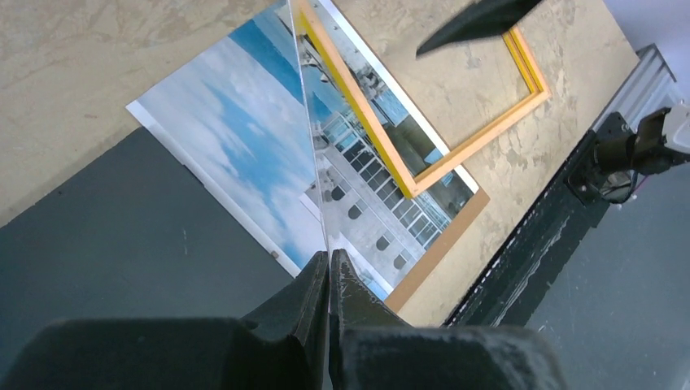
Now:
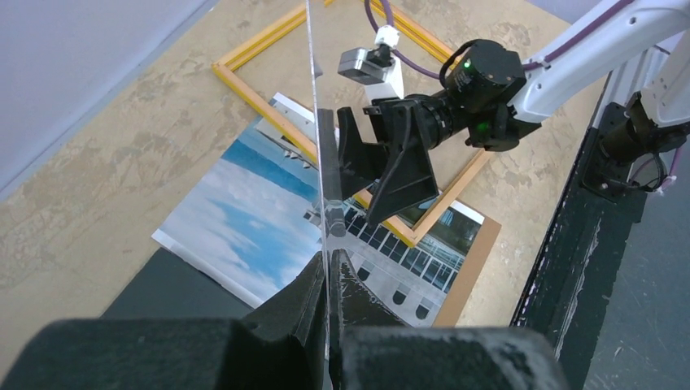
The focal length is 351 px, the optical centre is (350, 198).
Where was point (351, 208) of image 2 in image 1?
[359, 141]
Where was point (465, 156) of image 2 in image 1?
[480, 121]
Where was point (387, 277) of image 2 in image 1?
[377, 221]
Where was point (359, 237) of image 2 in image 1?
[360, 174]
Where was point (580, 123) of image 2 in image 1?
[584, 122]
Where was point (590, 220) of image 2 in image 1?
[560, 215]
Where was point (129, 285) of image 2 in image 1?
[96, 162]
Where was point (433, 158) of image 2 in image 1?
[453, 113]
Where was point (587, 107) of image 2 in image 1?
[595, 108]
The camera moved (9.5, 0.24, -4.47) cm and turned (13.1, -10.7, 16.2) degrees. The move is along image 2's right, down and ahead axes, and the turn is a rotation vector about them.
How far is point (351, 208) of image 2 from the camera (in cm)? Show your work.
In image 1: (359, 141)
Lens distortion: small
With the camera's turn undone = (359, 141) rotated by (-13.1, 10.7, -16.2) degrees = (419, 211)
Shift in x = 419 - 351 = 68 px
Pixels from centre = 419 - 350 = 69 px
Depth = (focal length * move right - pixels from centre * move ahead) / shift = (351 * 9.5 - 69 * (-4.47)) / 68 = (3334.5 - (-308.43)) / 68 = 3642.93 / 68 = 53.6 cm
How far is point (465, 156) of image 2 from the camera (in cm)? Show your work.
In image 1: (480, 121)
Lens distortion: small
With the camera's turn undone = (480, 121) rotated by (-13.1, 10.7, -16.2) degrees = (536, 155)
Shift in x = 536 - 465 = 71 px
Pixels from centre = 536 - 350 = 186 px
Depth = (focal length * move right - pixels from centre * move ahead) / shift = (351 * 9.5 - 186 * (-4.47)) / 71 = (3334.5 - (-831.42)) / 71 = 4165.92 / 71 = 58.7 cm
